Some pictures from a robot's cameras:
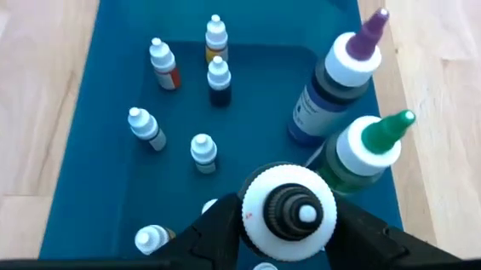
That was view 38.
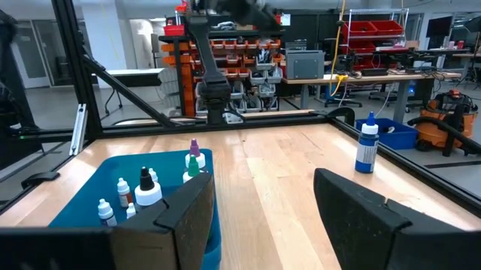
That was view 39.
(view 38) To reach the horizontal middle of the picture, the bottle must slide left.
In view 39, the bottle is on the right.
